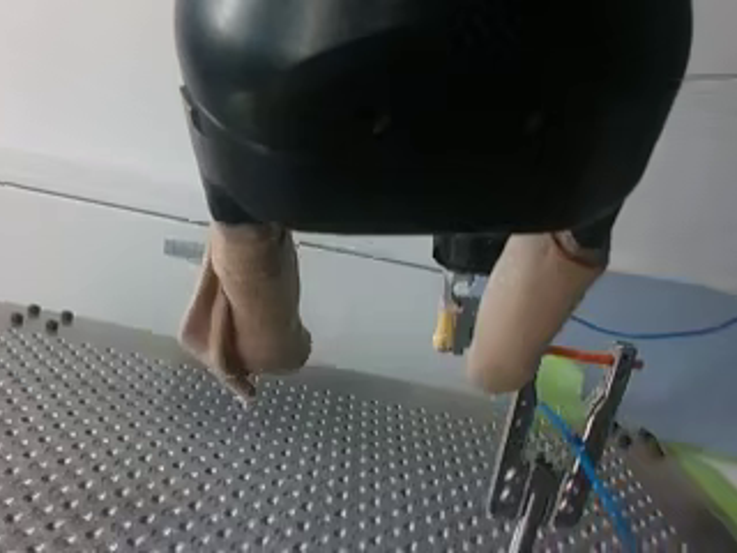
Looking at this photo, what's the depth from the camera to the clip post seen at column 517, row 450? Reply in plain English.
As far as I can tell, the clip post seen at column 517, row 450 is 218mm from the camera.

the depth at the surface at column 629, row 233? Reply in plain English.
From the viewpoint of this photo, the surface at column 629, row 233 is 1257mm away.

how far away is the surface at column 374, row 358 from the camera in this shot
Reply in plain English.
Seen from the camera, the surface at column 374, row 358 lies at a depth of 1025mm.

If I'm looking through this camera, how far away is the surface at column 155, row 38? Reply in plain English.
The camera sees the surface at column 155, row 38 at a depth of 1138mm.

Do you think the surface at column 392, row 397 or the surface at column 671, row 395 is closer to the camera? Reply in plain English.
Of the surface at column 392, row 397 and the surface at column 671, row 395, the camera is closer to the surface at column 392, row 397.

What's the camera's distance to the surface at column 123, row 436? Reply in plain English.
The surface at column 123, row 436 appears at a camera distance of 432mm.

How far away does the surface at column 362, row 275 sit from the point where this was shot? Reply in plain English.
From the viewpoint of this photo, the surface at column 362, row 275 is 1021mm away.

